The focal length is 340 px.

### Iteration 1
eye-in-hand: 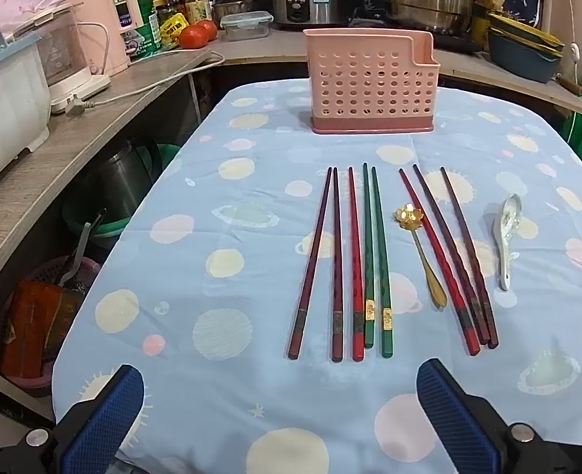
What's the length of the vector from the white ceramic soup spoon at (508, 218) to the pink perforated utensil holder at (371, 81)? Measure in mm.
246
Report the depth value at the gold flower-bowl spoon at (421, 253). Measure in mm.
293
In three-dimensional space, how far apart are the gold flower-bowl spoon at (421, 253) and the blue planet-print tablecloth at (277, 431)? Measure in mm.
199
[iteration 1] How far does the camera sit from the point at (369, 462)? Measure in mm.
171

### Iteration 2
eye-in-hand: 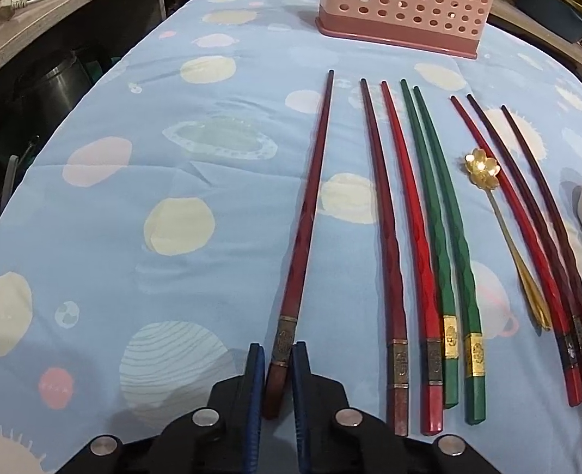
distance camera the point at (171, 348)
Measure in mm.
123
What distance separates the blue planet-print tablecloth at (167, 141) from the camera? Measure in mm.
189
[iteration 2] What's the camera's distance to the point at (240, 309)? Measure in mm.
134

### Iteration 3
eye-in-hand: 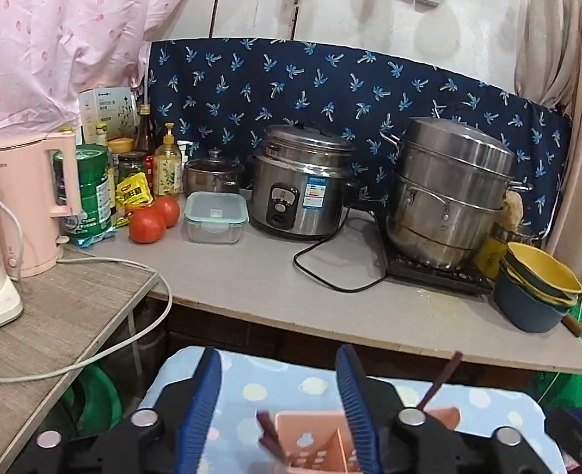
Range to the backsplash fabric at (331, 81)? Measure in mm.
928

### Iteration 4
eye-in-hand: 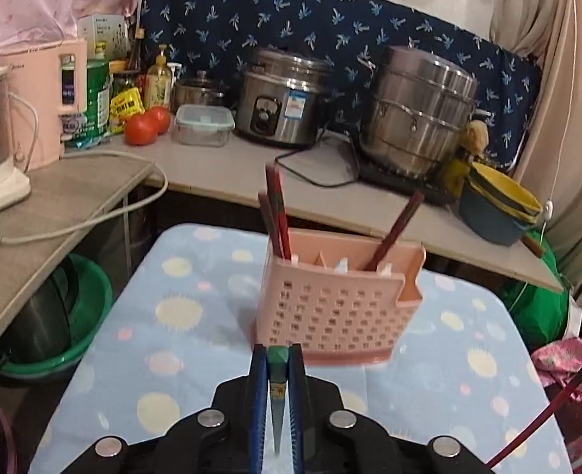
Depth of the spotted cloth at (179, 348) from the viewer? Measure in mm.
361

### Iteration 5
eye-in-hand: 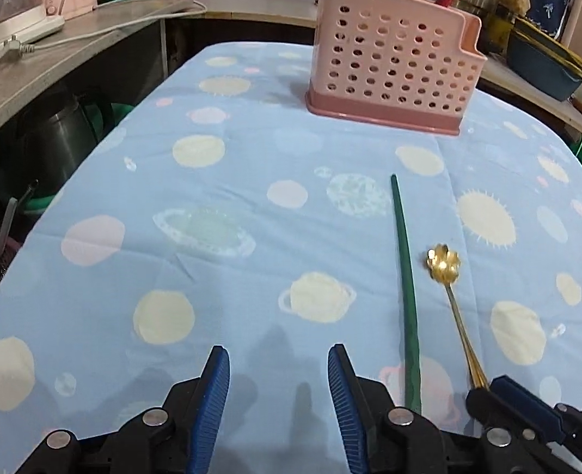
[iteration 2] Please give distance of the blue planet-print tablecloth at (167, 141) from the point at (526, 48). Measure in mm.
595
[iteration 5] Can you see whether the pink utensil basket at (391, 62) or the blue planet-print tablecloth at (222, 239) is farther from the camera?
pink utensil basket
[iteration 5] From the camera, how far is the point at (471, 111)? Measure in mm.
420
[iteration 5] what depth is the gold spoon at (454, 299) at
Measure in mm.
202
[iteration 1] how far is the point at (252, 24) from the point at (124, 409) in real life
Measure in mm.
983
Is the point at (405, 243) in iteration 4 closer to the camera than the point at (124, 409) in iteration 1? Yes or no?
no
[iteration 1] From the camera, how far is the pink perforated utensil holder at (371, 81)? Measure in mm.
408
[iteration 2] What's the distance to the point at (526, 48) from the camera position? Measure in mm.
403
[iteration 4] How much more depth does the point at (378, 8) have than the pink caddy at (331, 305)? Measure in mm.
548
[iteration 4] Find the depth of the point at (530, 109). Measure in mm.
921
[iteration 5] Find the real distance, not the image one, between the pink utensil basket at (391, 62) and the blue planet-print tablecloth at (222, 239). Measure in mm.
240
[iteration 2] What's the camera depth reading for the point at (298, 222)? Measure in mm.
159
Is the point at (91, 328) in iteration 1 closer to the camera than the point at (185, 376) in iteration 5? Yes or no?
no
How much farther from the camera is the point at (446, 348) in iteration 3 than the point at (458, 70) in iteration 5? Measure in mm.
248
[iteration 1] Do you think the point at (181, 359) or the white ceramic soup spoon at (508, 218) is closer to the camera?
point at (181, 359)
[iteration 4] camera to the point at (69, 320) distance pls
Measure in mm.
579
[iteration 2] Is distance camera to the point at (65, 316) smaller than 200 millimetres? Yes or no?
yes
